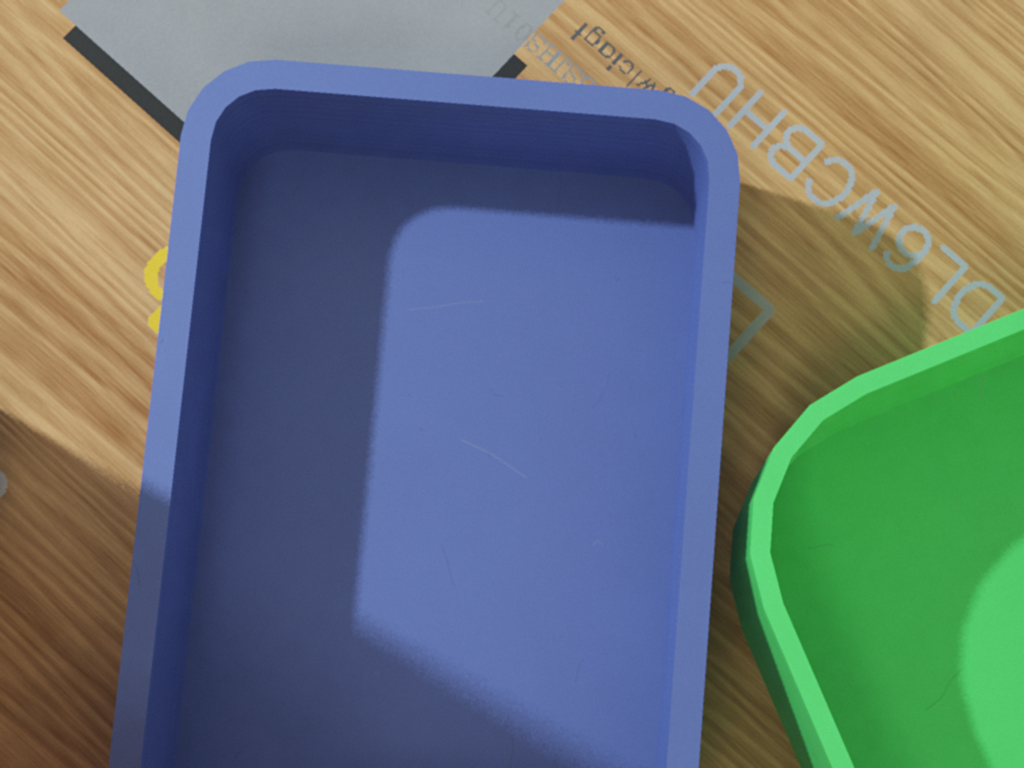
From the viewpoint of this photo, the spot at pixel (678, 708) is 45.5 centimetres away.
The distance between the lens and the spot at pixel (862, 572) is 50.3 centimetres.
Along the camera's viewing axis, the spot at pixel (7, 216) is 52.1 centimetres out.
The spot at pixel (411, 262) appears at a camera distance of 51.6 centimetres.
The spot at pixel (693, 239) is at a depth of 51.6 centimetres.
